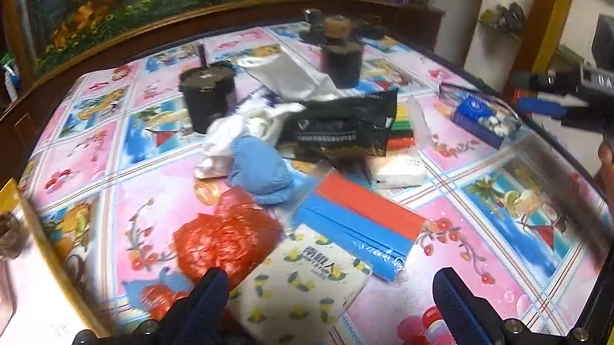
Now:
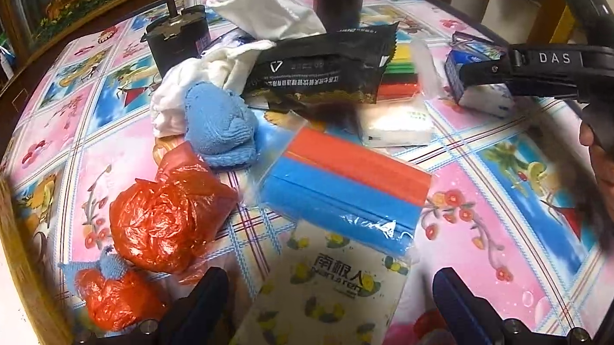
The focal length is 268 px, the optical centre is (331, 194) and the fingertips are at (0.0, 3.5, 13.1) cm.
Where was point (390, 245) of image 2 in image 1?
[387, 266]
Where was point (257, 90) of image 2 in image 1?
[286, 142]
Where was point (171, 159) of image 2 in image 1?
[230, 198]
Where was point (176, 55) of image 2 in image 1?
[208, 106]
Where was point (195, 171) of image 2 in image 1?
[253, 208]
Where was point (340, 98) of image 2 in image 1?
[356, 152]
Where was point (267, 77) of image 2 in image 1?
[297, 132]
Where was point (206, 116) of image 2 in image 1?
[258, 164]
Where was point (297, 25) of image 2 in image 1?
[317, 89]
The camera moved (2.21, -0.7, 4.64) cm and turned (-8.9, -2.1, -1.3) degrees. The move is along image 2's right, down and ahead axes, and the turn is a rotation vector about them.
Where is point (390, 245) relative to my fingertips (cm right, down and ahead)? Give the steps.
Match in image 1: (387, 266)
Lens distortion: too large to triangulate
Depth ≈ 12.3 cm
Right of the camera = (x − centre x) × depth / focal length = (390 − 331) × 12.3 / 268 = 2.7 cm
Down from the camera = (y − centre y) × depth / focal length = (245 − 194) × 12.3 / 268 = 2.3 cm
Offset = (right, down, depth) − fingertips = (2.7, 2.3, 12.3) − (0.0, 3.5, 13.1) = (2.7, -1.2, -0.8) cm
Is that point where the fingertips would close? maybe
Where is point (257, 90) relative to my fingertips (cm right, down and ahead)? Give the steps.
Match in image 1: (286, 142)
Lens distortion: too large to triangulate
Depth ≈ 17.1 cm
Right of the camera ≈ -5.1 cm
Down from the camera ≈ -7.2 cm
Offset = (right, down, depth) − fingertips = (-5.1, -7.2, 17.1) − (0.0, 3.5, 13.1) = (-5.1, -10.7, 4.0) cm
Is that point where the fingertips would close? no
